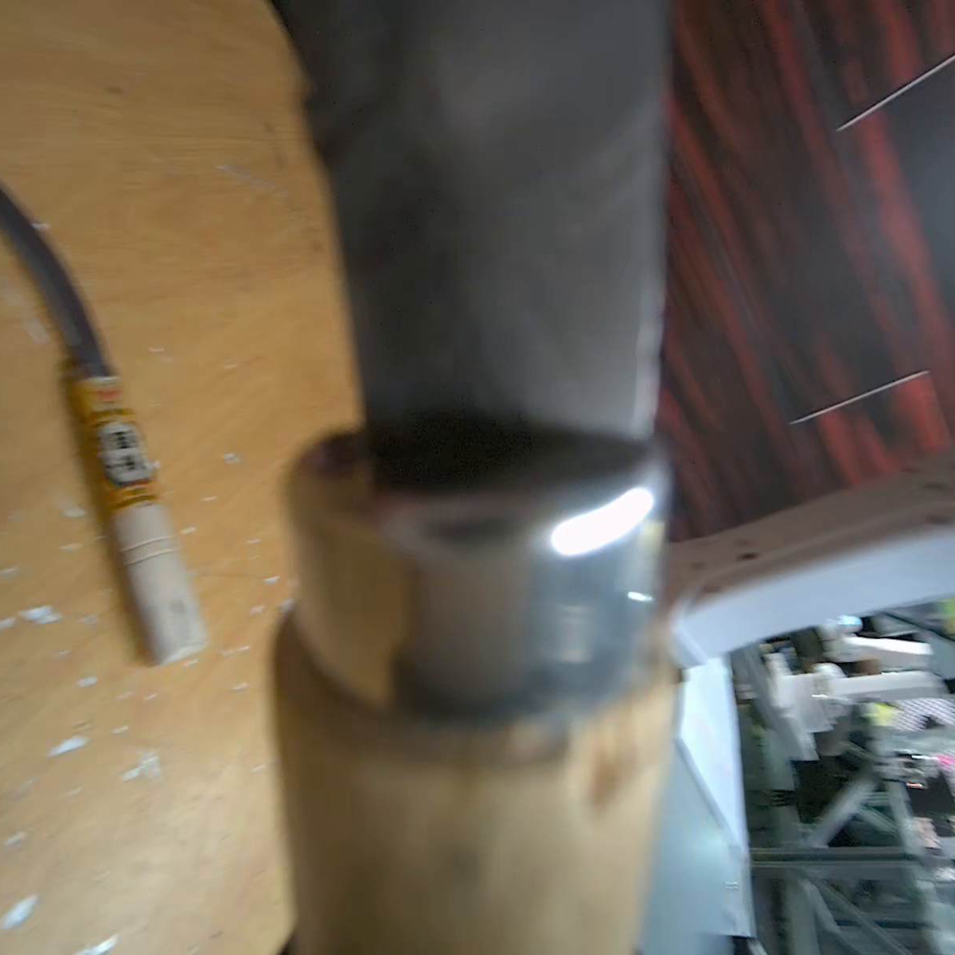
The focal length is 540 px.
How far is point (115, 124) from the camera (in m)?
0.325
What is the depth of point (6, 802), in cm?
19.0
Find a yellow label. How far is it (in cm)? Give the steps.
Pixel: (112, 435)
Endpoints: (88, 378), (137, 503)
Apparent size = √((137 - 88)² + (503 - 378)²) = 134 px
Real size ≈ 5.9 cm
Depth = focal length × real size / apparent size = 540 × 5.9 / 134 = 23.8 cm
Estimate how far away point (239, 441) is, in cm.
32.2
